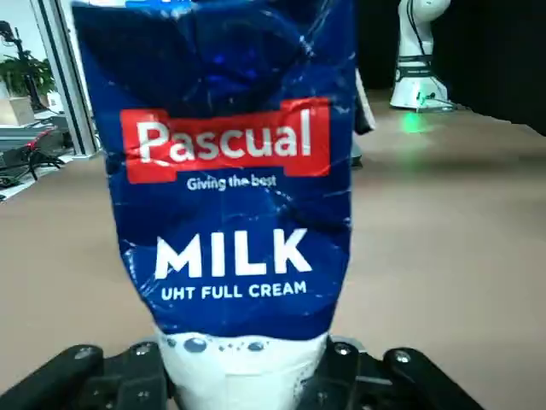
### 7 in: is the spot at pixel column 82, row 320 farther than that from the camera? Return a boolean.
true

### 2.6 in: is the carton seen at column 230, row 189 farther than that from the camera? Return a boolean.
true

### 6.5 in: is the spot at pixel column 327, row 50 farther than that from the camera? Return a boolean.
false

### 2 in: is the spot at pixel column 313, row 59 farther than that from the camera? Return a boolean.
true

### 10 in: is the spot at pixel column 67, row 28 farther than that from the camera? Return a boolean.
true

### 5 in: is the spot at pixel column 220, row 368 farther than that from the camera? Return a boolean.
false

